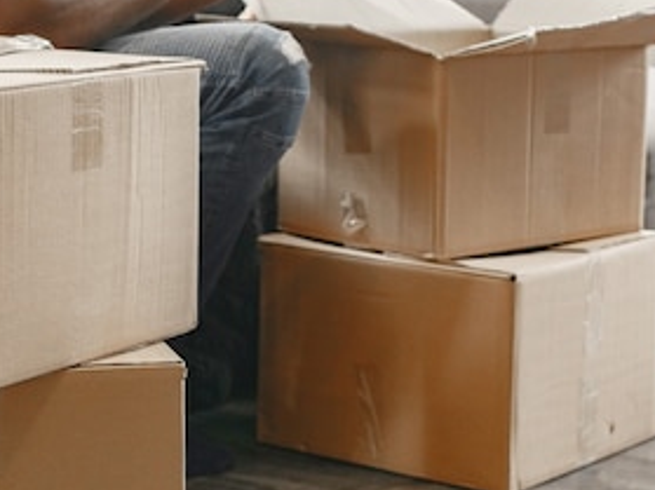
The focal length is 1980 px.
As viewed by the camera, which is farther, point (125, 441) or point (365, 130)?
point (365, 130)

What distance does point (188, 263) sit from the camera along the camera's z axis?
2.02m

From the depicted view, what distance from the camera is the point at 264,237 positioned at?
260 centimetres

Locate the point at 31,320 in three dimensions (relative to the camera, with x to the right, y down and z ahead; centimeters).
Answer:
(-27, 7, 179)

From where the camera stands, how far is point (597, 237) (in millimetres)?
2603

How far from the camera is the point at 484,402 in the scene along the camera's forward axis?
2.41 m

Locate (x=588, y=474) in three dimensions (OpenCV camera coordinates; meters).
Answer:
(0.33, 0.29, 2.51)

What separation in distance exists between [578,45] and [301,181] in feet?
1.31

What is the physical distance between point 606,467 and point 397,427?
0.91 ft

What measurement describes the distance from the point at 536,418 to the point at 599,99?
429 mm

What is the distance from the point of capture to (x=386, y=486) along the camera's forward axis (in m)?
2.45

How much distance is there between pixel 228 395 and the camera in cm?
275

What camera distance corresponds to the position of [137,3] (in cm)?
236

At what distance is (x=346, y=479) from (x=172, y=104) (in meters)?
0.72

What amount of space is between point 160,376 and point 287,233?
0.75m

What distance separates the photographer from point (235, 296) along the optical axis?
2735 mm

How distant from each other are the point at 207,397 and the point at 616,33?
73cm

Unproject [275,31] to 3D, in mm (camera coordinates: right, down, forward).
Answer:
(-63, -260, 2416)

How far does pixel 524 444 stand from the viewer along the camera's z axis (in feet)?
7.93

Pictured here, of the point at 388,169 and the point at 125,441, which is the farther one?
the point at 388,169
